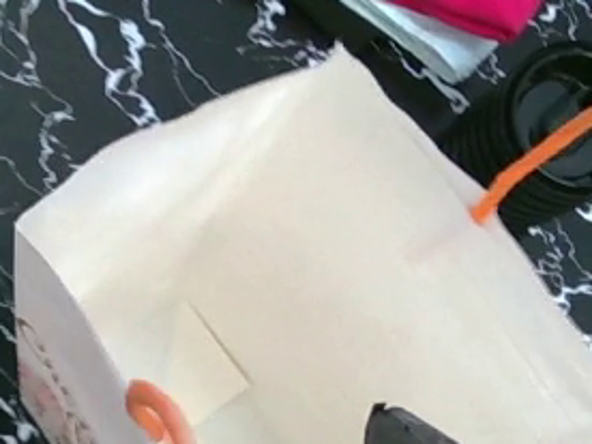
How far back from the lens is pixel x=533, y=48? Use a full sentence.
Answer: The depth of pixel x=533, y=48 is 62.3 centimeters.
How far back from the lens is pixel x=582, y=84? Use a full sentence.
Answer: The depth of pixel x=582, y=84 is 52.1 centimeters.
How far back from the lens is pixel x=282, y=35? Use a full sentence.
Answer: The depth of pixel x=282, y=35 is 57.1 centimeters.
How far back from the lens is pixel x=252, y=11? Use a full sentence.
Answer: The depth of pixel x=252, y=11 is 57.0 centimeters.
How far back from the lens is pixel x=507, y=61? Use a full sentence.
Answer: The depth of pixel x=507, y=61 is 61.2 centimeters.
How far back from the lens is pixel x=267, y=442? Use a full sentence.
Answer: The depth of pixel x=267, y=442 is 45.1 centimeters.
